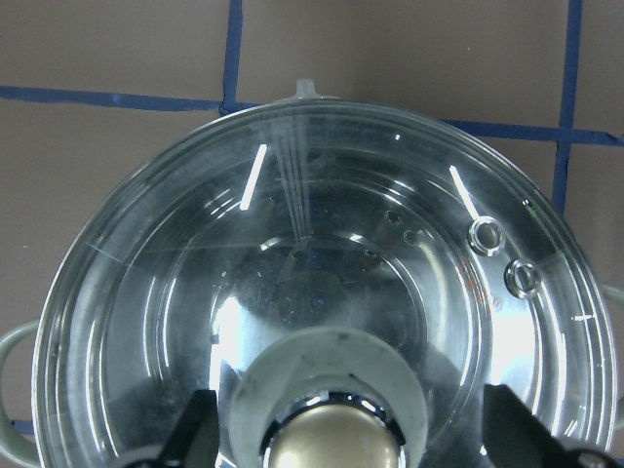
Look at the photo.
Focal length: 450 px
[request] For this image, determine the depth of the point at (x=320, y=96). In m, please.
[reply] approximately 0.318 m
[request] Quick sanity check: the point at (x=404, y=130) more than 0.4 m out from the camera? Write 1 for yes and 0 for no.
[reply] 0
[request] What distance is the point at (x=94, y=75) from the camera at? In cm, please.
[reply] approximately 31.7 cm
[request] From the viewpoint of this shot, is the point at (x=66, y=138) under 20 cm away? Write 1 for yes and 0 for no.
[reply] 0
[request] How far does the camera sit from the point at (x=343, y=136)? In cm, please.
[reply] approximately 19.4 cm
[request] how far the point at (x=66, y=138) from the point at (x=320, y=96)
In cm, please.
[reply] approximately 18.1 cm
